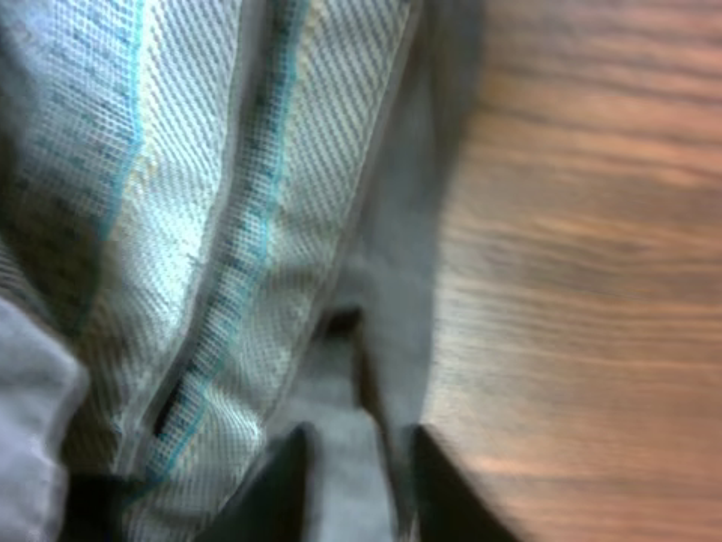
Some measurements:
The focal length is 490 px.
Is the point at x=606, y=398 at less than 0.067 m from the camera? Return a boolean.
false
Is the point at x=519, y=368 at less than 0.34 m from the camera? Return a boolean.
true
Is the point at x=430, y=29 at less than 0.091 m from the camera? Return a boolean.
false
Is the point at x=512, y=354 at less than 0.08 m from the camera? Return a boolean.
false
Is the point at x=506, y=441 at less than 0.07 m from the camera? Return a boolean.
false
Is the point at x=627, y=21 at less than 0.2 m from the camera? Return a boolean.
true
